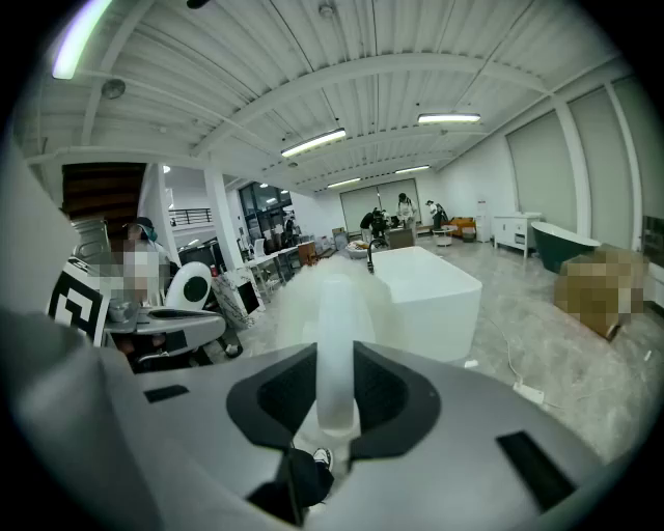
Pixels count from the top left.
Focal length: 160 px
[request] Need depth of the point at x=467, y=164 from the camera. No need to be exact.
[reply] 333 centimetres
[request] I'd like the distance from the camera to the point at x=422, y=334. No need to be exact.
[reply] 87 centimetres
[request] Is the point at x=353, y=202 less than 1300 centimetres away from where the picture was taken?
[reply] Yes
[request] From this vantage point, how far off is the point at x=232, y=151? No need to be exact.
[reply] 214 centimetres
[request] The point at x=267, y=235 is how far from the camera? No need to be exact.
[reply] 773 centimetres
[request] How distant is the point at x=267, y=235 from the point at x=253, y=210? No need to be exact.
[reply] 159 centimetres
